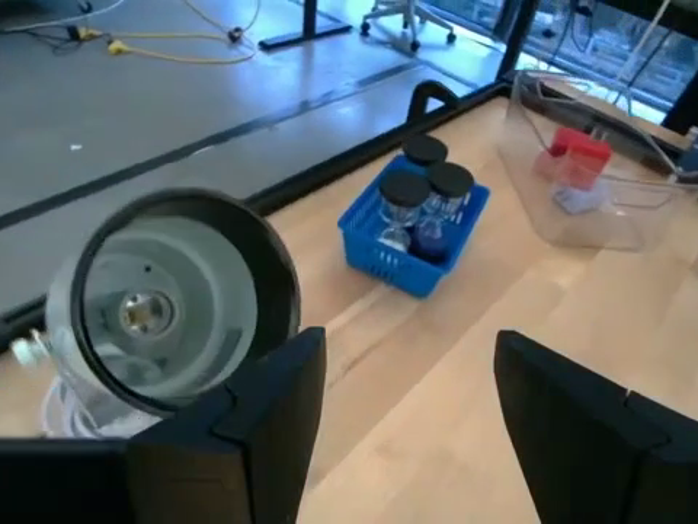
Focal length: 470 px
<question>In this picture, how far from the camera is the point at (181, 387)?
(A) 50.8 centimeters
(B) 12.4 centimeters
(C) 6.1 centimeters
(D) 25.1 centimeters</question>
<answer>D</answer>
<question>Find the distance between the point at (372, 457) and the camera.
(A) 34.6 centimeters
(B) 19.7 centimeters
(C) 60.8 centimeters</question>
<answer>A</answer>
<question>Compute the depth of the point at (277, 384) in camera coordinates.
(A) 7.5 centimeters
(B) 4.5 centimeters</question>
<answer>A</answer>
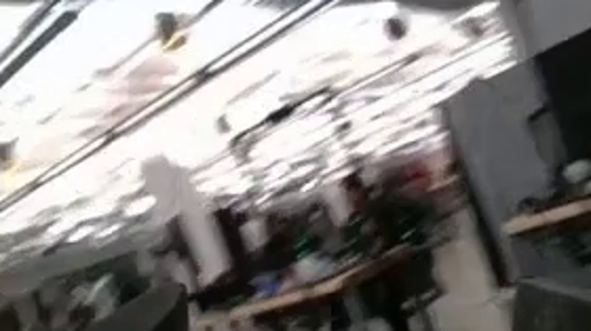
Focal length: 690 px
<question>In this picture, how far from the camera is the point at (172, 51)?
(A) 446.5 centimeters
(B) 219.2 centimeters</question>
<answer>A</answer>
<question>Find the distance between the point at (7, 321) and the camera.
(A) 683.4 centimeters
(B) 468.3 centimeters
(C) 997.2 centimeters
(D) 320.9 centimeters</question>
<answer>B</answer>
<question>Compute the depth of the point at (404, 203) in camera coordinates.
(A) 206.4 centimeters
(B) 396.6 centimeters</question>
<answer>B</answer>
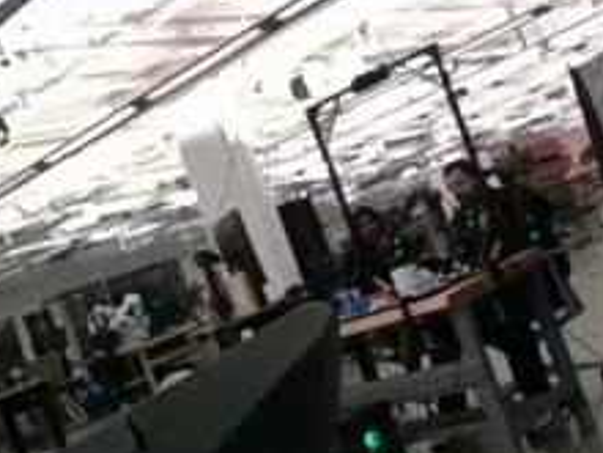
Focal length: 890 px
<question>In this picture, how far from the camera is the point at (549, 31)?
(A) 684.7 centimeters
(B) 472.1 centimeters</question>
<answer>B</answer>
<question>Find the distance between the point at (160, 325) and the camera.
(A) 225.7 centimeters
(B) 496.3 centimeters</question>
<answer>B</answer>
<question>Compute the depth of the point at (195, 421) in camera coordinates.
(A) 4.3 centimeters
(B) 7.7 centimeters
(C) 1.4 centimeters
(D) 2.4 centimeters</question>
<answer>B</answer>
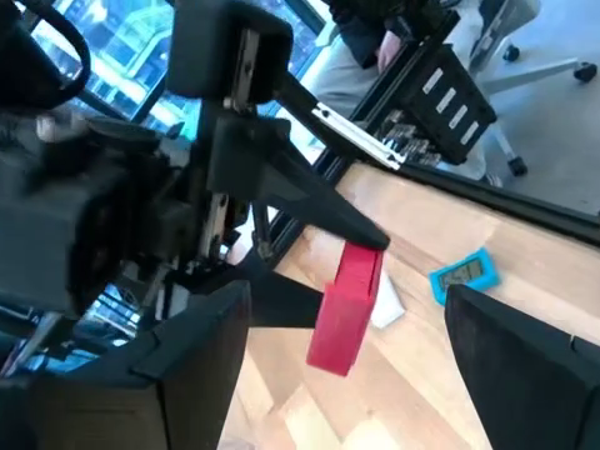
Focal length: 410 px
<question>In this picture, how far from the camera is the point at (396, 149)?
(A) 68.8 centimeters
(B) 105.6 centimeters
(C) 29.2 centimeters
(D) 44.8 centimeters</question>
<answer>A</answer>
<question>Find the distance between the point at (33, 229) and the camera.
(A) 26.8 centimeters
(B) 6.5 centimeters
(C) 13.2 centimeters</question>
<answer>C</answer>
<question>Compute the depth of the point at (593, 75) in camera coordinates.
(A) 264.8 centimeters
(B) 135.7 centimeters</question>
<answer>B</answer>
